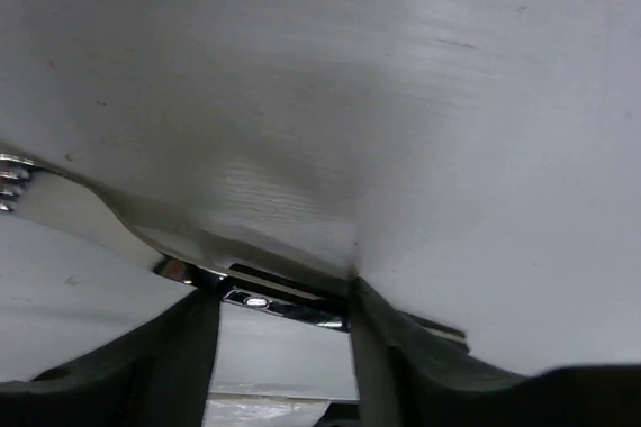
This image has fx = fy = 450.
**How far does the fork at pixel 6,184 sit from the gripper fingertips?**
About 8.4 centimeters straight-line.

